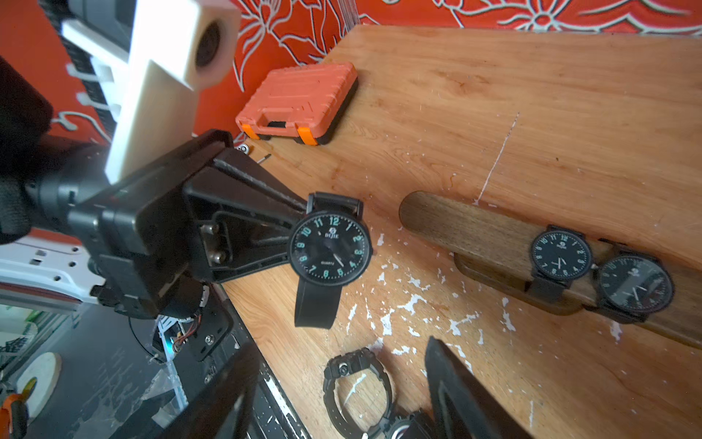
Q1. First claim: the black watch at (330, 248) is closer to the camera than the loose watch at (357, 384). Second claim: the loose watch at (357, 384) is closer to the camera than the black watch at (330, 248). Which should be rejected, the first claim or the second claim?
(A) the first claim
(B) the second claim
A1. (B)

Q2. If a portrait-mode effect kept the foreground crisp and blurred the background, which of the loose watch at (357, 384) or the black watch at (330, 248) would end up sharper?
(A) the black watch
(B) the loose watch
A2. (A)

